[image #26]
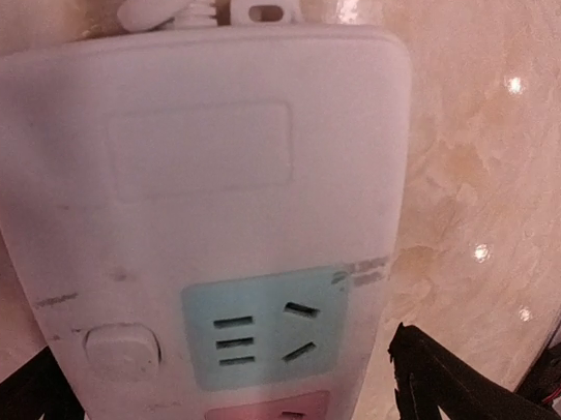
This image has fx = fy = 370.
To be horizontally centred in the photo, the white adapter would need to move right.
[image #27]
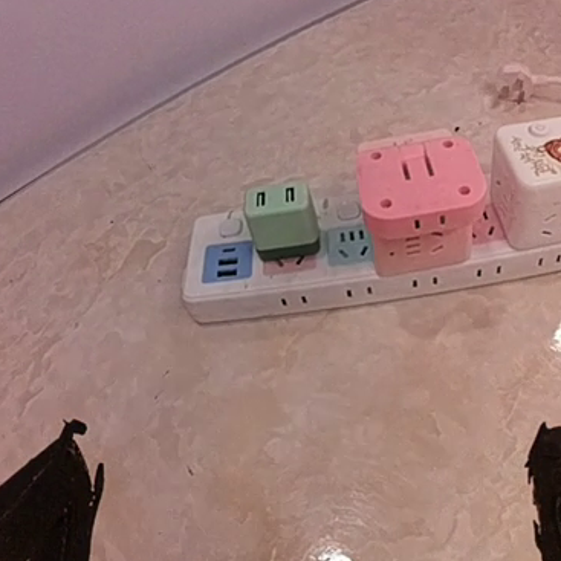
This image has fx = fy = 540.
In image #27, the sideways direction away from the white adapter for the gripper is left.
